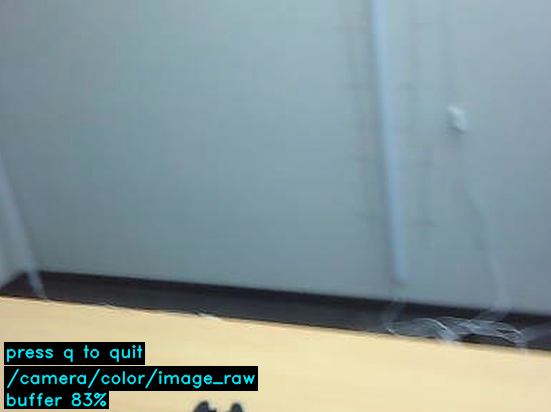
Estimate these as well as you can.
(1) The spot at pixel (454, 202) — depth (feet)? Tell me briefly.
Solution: Close to 6.6ft.
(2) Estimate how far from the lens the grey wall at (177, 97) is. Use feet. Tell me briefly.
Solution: 7.3ft from the camera.
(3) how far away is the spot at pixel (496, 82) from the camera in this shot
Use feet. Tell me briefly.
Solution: About 5.9ft from the camera.
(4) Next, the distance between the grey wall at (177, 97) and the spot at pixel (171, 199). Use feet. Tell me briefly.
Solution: Roughly 1.4ft in a straight line.
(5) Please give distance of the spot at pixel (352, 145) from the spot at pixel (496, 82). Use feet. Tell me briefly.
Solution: I get 1.6ft.
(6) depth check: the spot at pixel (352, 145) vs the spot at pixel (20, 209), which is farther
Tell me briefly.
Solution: The spot at pixel (20, 209), it's more distant.
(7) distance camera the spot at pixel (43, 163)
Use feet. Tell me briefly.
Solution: I'd estimate 8.5ft.
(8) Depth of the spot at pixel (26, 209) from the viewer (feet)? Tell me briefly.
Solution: About 9.0ft from the camera.
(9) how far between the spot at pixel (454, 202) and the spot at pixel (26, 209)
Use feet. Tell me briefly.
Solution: I get 5.8ft.
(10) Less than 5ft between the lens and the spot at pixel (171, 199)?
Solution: nope
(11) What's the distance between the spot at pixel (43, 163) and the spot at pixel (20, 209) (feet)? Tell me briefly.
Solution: roughly 1.0ft
